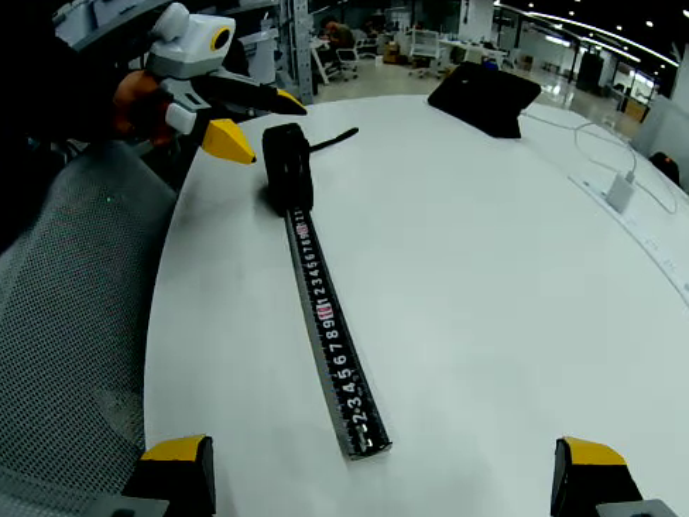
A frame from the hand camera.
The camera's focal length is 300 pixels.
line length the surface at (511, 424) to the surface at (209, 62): 40.4 cm
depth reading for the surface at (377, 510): 12.2 cm
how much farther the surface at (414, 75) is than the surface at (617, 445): 351.2 cm
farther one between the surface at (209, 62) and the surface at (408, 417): the surface at (209, 62)
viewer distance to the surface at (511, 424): 14.6 cm
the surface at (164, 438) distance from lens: 15.6 cm
